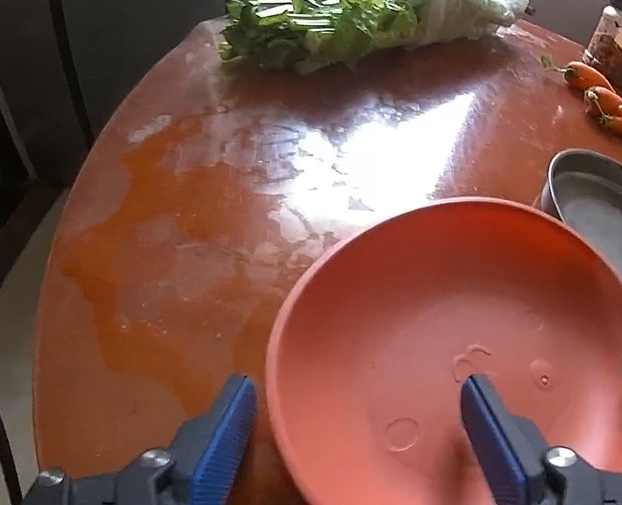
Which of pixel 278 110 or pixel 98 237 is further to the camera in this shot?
pixel 278 110

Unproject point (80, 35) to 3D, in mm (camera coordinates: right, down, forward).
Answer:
(-622, -571, 763)

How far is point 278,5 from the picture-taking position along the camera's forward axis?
265mm

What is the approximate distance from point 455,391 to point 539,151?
20.6cm

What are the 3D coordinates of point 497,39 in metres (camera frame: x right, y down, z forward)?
(0.236, -0.291, 0.415)

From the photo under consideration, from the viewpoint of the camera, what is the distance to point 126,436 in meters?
0.114

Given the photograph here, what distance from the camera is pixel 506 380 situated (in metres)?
0.128

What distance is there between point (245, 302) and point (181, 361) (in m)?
0.034

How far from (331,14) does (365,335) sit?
0.747 feet

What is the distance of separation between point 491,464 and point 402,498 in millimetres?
34

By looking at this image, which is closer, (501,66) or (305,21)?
(305,21)

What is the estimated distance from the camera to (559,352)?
13.2 cm

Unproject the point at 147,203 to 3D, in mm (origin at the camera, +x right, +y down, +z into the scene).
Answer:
(-82, -25, 182)

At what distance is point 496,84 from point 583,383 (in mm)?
290

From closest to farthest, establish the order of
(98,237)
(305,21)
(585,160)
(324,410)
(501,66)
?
(324,410)
(98,237)
(585,160)
(305,21)
(501,66)

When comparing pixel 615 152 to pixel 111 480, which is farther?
pixel 615 152

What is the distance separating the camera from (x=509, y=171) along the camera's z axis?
0.218 m

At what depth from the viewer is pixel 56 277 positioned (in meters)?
0.152

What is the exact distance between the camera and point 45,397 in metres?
0.118

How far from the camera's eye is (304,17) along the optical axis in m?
0.238

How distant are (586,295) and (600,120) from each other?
0.281 meters

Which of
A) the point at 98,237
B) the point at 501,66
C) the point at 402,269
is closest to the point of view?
the point at 402,269

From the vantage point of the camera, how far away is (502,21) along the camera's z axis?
0.353 m
